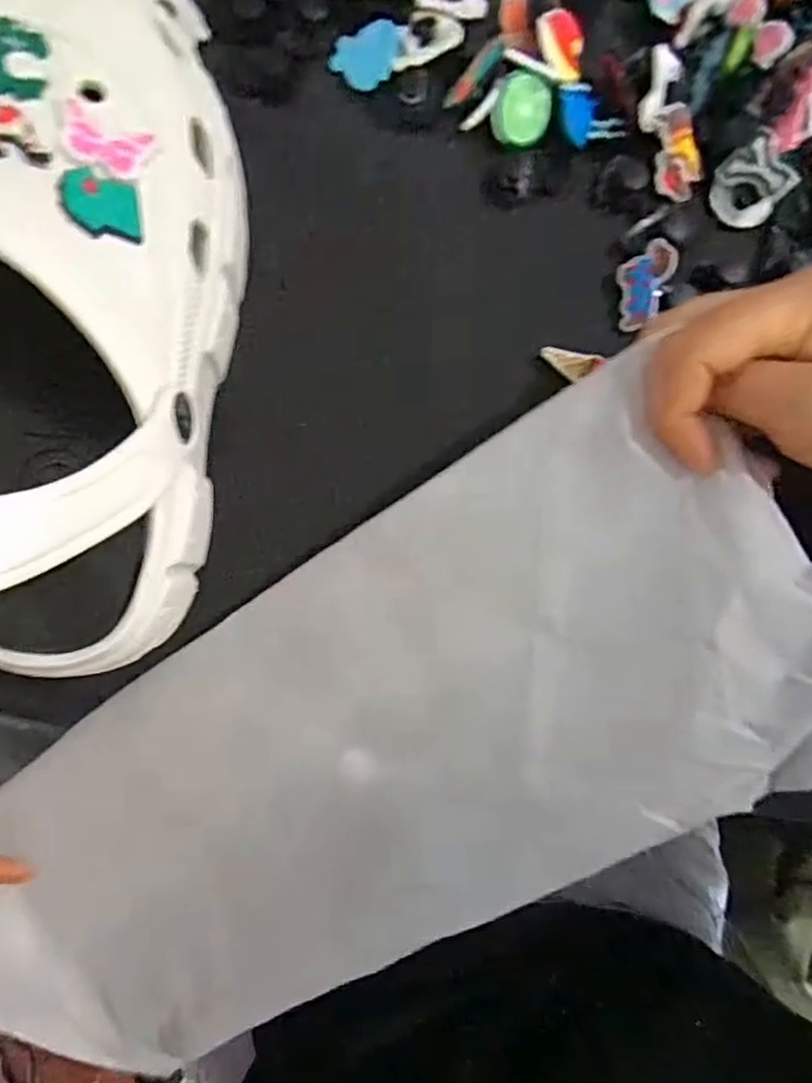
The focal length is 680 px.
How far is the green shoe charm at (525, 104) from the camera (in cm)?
27.8
